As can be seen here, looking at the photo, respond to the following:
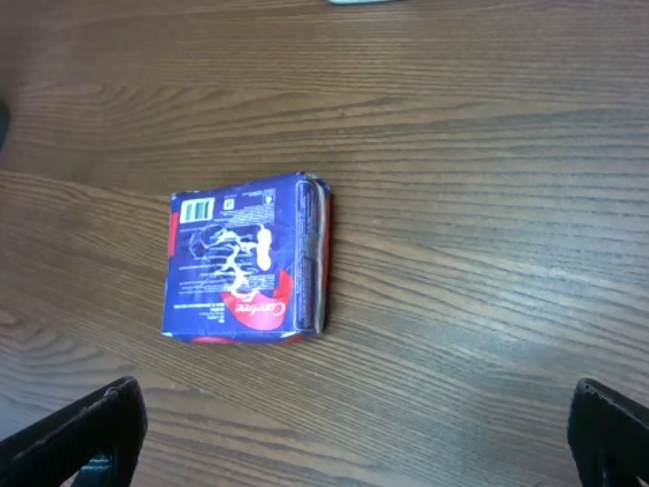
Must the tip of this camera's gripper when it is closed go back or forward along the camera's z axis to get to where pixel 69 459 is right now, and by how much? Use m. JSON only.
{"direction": "back", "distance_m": 0.020}

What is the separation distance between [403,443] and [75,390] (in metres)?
0.338

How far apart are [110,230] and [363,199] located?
0.935 feet

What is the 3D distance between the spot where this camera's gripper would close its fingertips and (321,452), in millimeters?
269

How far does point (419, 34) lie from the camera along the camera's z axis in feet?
1.219

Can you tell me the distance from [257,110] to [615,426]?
16.01 inches

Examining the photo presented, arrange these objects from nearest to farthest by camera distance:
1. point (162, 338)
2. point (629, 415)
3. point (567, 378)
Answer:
point (629, 415), point (567, 378), point (162, 338)

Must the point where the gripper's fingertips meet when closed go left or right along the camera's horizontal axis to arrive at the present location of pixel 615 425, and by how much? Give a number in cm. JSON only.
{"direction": "right", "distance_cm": 4.6}

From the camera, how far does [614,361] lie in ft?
0.866

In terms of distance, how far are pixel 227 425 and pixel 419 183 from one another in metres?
0.255

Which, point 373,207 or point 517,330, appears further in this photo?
point 373,207

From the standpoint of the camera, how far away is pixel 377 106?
1.227ft

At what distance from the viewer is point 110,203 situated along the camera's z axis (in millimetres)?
489

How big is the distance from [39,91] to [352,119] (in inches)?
17.78

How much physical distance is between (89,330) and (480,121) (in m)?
0.425

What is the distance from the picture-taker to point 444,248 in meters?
0.325

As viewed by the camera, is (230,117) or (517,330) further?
(230,117)

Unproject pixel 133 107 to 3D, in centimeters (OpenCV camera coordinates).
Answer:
(-21.4, -15.3, 50.5)

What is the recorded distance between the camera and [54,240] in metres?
0.514

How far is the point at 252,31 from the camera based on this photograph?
45.5 cm

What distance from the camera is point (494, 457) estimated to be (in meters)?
0.282

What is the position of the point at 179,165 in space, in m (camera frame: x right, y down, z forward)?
(-0.147, -0.079, 0.457)

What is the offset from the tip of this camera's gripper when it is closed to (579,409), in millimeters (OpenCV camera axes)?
(47, 0, -7)

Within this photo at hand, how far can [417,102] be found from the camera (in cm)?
35.9

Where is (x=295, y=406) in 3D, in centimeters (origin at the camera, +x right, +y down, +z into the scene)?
(-2.2, 12.9, 35.0)

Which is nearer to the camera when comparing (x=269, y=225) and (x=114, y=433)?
(x=114, y=433)

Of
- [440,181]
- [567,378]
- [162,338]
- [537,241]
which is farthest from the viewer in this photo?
[162,338]
